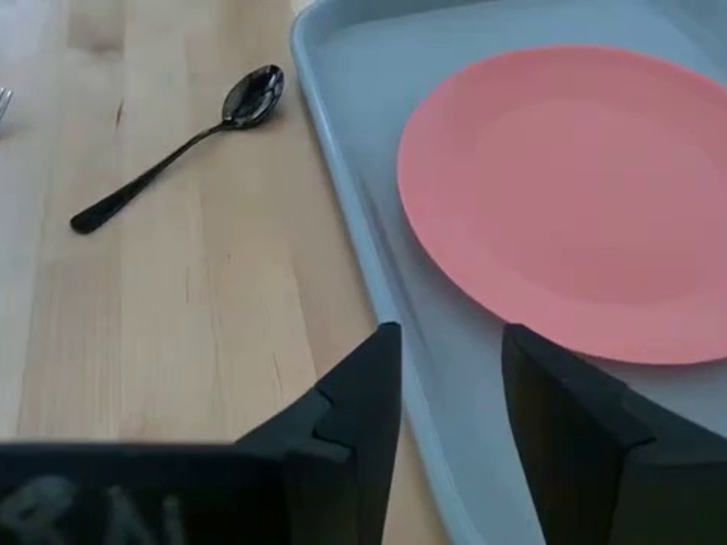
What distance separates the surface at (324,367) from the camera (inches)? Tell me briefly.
The surface at (324,367) is at a depth of 9.7 in.
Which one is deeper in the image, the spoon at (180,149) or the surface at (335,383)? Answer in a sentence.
Of the surface at (335,383) and the spoon at (180,149), the one farther from the camera is the spoon at (180,149).
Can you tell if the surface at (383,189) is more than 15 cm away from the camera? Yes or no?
Yes.
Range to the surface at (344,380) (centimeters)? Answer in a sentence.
The distance between the lens and the surface at (344,380) is 7.9 cm.
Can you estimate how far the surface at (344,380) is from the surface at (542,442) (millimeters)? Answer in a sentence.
Measured point to point, the surface at (542,442) and the surface at (344,380) are 35 mm apart.
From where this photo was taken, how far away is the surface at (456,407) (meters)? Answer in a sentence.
Seen from the camera, the surface at (456,407) lies at a depth of 0.229 m.
